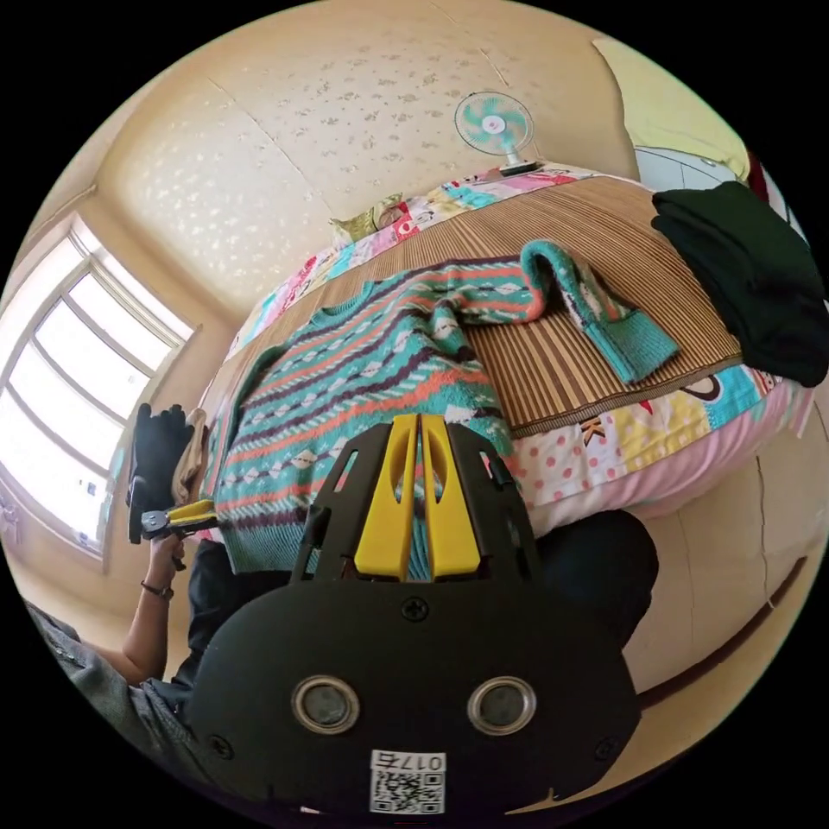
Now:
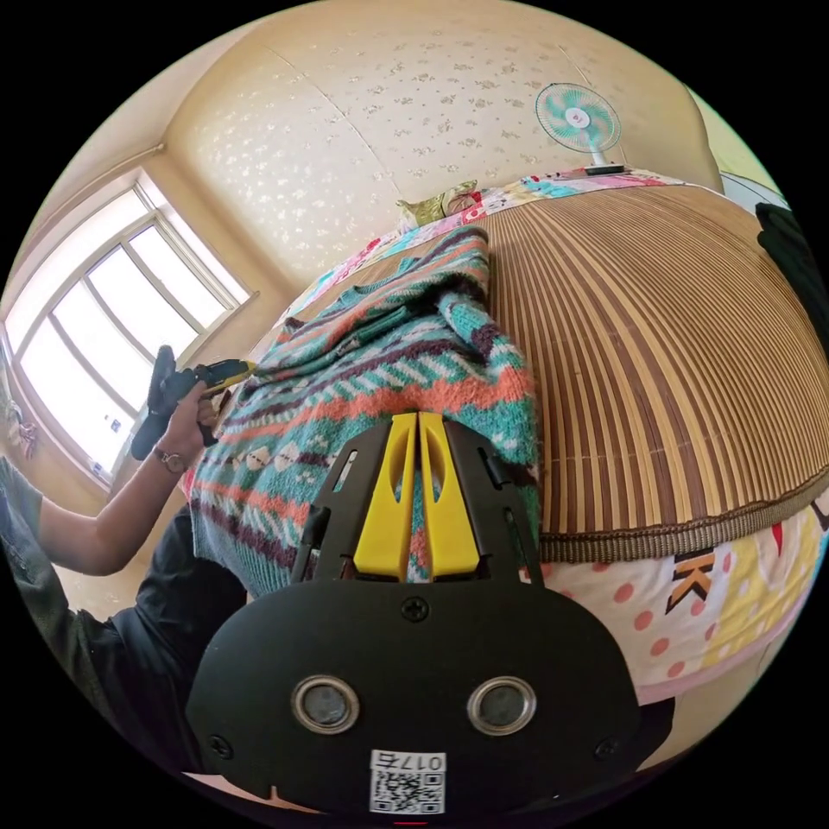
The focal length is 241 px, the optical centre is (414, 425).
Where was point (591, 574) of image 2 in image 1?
[539, 439]
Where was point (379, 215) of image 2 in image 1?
[312, 234]
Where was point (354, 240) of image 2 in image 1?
[290, 261]
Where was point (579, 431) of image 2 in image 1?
[516, 383]
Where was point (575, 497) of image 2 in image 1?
[521, 411]
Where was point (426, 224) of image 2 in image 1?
[360, 240]
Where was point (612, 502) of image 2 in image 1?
[539, 409]
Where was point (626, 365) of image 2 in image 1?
[536, 345]
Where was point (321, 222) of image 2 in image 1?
[256, 247]
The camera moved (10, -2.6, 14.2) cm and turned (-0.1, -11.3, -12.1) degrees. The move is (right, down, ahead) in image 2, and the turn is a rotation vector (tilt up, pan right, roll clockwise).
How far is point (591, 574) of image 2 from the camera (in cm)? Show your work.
In image 1: (539, 439)
Lens distortion: too large to triangulate
Depth ≈ 9.3 cm
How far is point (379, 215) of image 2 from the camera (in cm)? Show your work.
In image 1: (312, 234)
Lens distortion: too large to triangulate
Depth ≈ 149.2 cm
